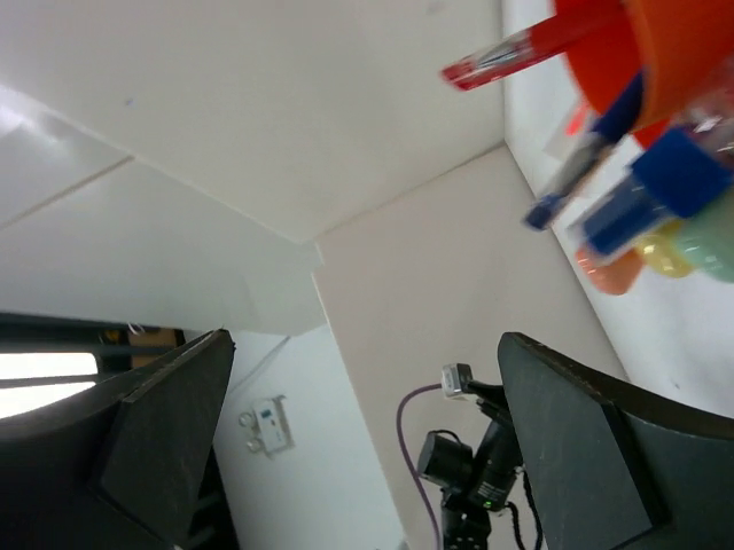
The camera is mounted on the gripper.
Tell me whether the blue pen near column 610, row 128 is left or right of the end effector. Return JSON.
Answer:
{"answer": "right"}
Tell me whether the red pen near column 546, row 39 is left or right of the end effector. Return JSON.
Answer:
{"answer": "right"}
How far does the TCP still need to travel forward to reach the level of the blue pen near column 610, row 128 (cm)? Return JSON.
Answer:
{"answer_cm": 3.7}
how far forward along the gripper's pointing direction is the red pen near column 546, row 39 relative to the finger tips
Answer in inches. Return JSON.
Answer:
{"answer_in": 3.3}
